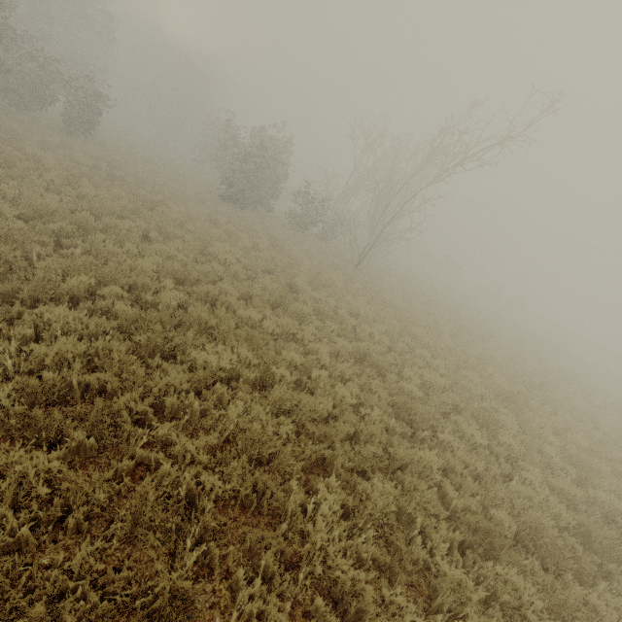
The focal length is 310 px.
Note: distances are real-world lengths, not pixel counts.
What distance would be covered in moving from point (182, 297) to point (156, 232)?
467 centimetres

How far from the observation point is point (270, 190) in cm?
2477

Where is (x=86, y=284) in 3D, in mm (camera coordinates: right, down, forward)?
(-4386, -521, 6062)

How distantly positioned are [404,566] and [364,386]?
400 centimetres

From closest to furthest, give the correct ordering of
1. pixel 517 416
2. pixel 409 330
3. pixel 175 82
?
pixel 517 416
pixel 409 330
pixel 175 82

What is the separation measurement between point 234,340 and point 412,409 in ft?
13.8

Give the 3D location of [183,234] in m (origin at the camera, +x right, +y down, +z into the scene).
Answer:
(-5.06, -3.02, 12.32)

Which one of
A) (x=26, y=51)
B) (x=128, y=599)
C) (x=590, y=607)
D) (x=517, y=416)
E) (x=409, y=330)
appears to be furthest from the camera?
(x=26, y=51)

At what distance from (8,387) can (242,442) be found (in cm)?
284

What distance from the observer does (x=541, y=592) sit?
4.36 meters

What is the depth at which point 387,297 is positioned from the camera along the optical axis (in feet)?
55.0

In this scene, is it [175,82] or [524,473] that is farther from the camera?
[175,82]

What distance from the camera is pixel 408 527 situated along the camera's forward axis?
15.4 ft

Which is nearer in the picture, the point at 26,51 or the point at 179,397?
the point at 179,397

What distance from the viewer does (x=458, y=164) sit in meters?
16.8

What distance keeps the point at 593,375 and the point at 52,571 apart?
2900 cm

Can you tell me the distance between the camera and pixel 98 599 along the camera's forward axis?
8.36 feet

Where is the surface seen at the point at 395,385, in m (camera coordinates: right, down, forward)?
(2.01, 1.78, 7.43)

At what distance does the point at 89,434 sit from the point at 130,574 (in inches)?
65.5

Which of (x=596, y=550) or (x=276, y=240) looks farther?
(x=276, y=240)

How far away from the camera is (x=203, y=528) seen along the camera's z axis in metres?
3.40

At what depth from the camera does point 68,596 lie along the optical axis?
8.73 ft
